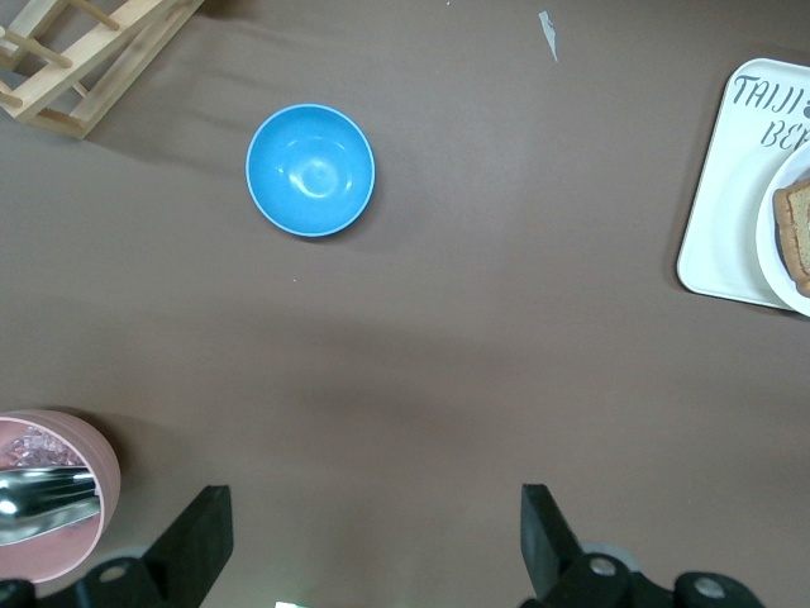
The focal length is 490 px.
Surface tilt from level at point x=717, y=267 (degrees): 1°
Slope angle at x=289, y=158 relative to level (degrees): 28°
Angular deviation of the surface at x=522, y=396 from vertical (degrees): 90°
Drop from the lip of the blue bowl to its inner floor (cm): 3.4 cm
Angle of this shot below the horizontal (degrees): 81°
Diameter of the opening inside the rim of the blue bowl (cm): 12.3 cm
